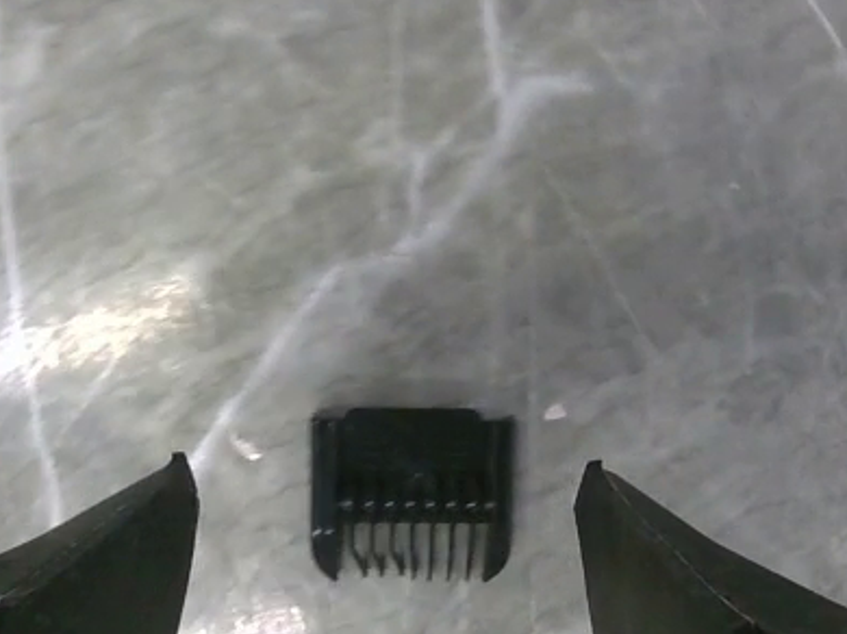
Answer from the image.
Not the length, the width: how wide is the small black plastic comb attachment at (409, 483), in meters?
That'd be about 0.048 m.
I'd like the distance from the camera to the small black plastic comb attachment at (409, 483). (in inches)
Close to 8.0 in.
